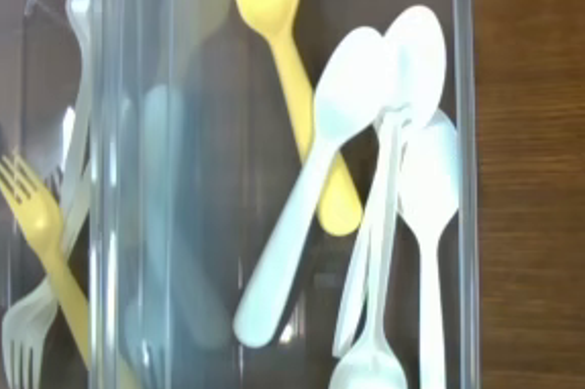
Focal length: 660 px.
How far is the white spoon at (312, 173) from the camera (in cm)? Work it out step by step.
Real span ≈ 15.8 cm
Edge pixels: (234, 332), (381, 35)
Span in the image = sqrt((381 - 234)^2 + (332 - 35)^2) = 331 px
Distance = focal length * real span / span in the image = 660 * 15.8 / 331 = 31.5 cm
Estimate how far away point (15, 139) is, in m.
0.37
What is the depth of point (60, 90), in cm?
36.6
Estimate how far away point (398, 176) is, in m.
0.31
